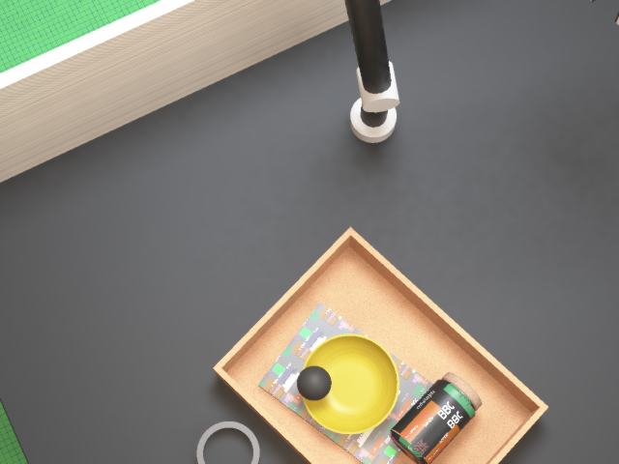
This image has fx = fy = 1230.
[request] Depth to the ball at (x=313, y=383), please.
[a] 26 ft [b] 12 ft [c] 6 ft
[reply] c
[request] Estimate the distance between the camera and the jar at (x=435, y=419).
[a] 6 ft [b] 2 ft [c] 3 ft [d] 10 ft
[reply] a
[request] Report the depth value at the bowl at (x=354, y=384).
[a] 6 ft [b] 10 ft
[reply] a
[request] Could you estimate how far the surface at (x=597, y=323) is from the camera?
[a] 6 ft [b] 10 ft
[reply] a
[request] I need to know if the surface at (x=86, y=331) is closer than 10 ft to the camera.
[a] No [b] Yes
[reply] b
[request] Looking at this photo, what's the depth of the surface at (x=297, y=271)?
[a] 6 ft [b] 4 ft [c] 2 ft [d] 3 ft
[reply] a
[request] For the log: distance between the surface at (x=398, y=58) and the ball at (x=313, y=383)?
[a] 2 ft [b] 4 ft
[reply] a
